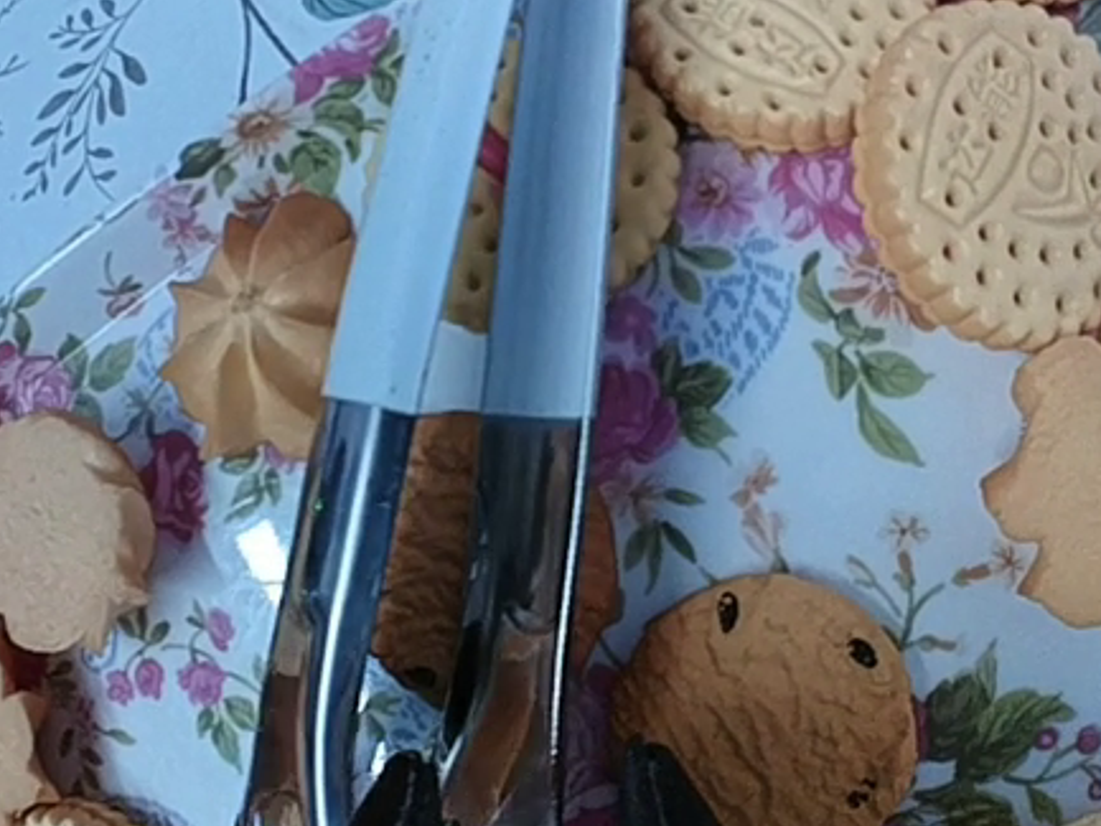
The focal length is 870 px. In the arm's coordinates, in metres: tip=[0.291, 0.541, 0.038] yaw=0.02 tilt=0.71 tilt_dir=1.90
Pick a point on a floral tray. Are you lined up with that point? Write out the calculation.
Floral tray: at (764, 308)
Going straight down, the gripper lands at: (527, 782)
Error right in the picture ≈ 0.031 m
Error up in the picture ≈ 0.060 m
Picture right, in the arm's axes = (cos(yaw), sin(yaw)) = (cos(0.02), sin(0.02)) = (1.000, 0.020)
Picture up, in the arm's axes = (-sin(yaw), cos(yaw)) = (-0.020, 1.000)
Move = error right · picture right + error up · picture up = 0.031 · (1.000, 0.020) + 0.060 · (-0.020, 1.000) = (0.030, 0.061) m
Target = tip + move = (0.291, 0.541) + (0.030, 0.061) = (0.321, 0.602) m
Length of the move = √(0.030² + 0.061²) = 0.068 m
Lined up (within 0.02 m)? 0.068 ≥ 0.02, so no
